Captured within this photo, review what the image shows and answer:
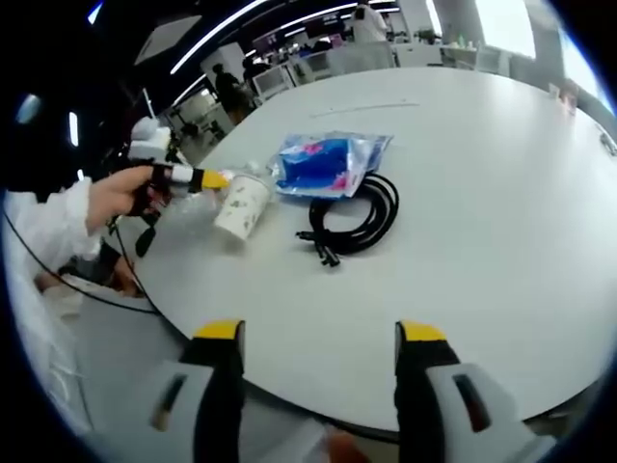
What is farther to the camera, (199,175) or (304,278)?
(199,175)

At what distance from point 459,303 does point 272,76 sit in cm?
300.0

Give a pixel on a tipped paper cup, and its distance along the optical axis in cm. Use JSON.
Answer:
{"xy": [241, 204], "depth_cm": 25.2}

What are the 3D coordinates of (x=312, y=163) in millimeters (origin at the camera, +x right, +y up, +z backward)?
(-6, 98, -266)

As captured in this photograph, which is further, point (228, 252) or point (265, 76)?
point (265, 76)

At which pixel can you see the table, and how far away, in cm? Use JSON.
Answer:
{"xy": [482, 193], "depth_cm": 18.8}

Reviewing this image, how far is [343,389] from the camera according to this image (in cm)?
13.5

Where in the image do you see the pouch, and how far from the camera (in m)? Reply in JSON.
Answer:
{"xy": [328, 162], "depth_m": 0.253}

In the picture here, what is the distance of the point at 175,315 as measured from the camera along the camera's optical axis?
0.248 metres

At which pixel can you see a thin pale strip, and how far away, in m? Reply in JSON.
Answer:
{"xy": [371, 107], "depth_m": 0.419}

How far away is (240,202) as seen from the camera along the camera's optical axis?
0.828 ft

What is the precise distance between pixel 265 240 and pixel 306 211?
0.068 metres

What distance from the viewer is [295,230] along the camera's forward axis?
0.853 feet

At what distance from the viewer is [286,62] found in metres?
2.507

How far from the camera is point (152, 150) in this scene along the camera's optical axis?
0.207 meters

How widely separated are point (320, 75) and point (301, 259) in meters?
2.815

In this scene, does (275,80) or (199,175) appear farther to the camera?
(275,80)

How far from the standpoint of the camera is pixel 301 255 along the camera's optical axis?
23.4cm

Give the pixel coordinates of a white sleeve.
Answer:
[67,227]

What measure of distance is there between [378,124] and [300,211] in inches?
10.03

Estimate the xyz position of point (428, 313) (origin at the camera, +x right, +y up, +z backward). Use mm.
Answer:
(97, -69, -147)

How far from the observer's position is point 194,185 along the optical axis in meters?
0.261
